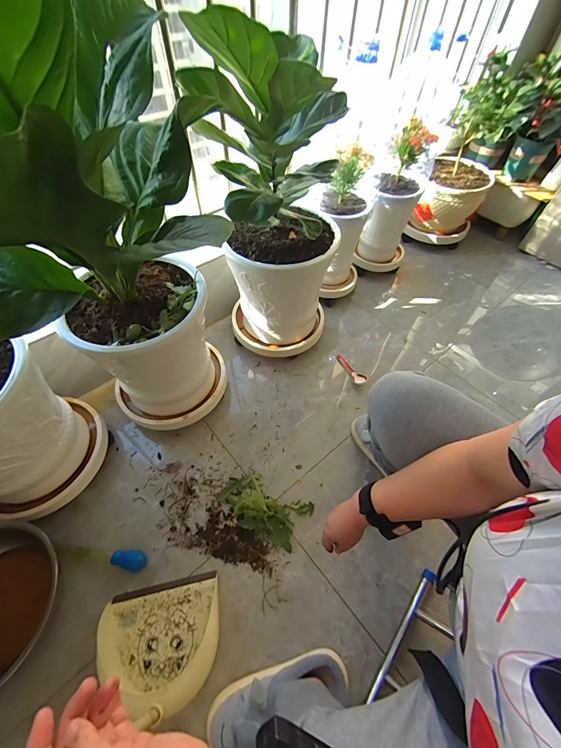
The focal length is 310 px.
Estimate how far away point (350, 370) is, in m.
1.14
